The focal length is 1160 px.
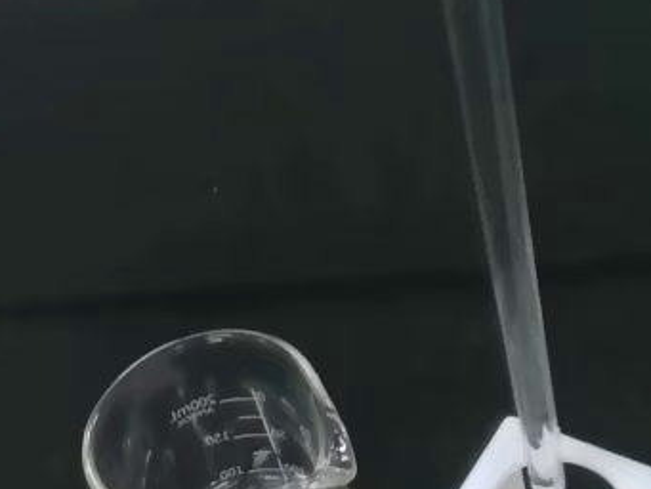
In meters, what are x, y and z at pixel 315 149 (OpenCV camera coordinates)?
(-0.004, -0.046, 0.562)

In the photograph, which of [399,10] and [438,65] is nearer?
[438,65]

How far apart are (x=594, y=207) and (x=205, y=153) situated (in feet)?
0.63

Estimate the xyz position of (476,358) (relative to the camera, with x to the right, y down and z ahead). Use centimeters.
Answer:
(5.6, 4.2, 44.5)

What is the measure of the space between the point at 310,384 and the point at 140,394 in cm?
5.6

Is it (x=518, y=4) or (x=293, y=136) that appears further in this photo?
(x=518, y=4)

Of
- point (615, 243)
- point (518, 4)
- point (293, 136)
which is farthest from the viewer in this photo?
point (518, 4)

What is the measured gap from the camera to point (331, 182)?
541mm

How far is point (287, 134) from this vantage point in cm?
57.8

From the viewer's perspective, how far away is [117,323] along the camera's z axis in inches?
19.56

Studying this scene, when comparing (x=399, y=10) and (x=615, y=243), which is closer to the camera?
(x=615, y=243)

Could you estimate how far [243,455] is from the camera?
0.37 meters

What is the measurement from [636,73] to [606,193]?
8.7cm

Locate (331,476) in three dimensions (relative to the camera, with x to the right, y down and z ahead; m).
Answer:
(0.001, 0.058, 0.300)

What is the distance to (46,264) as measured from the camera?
0.54m

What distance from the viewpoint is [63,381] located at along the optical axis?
477 millimetres

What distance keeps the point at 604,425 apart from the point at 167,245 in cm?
21.2

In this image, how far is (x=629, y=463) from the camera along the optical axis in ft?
0.96

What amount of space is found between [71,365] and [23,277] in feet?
0.23

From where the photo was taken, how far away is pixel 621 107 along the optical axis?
540 mm

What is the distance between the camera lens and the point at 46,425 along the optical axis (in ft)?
1.51

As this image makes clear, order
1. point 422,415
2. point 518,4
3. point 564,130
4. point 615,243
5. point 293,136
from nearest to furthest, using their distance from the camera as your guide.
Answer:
point 422,415
point 615,243
point 564,130
point 293,136
point 518,4

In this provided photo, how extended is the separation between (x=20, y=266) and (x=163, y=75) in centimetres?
15.7
